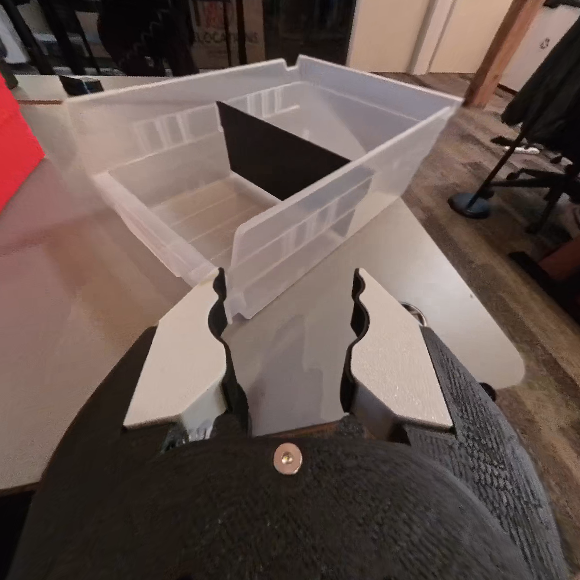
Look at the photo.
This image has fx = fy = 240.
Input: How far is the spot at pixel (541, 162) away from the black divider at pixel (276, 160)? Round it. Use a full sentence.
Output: A straight line from the spot at pixel (541, 162) to the black divider at pixel (276, 160) would be 2.82 metres long.
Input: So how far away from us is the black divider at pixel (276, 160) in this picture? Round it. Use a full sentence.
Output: Seen from the camera, the black divider at pixel (276, 160) lies at a depth of 0.25 metres.
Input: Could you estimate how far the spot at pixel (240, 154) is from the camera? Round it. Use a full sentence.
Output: The spot at pixel (240, 154) lies at roughly 0.28 metres from the camera.
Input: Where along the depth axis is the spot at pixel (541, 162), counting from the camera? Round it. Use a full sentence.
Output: The spot at pixel (541, 162) has a depth from the camera of 1.97 metres.
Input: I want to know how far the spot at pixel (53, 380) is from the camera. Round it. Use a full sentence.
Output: The spot at pixel (53, 380) appears at a camera distance of 0.16 metres.
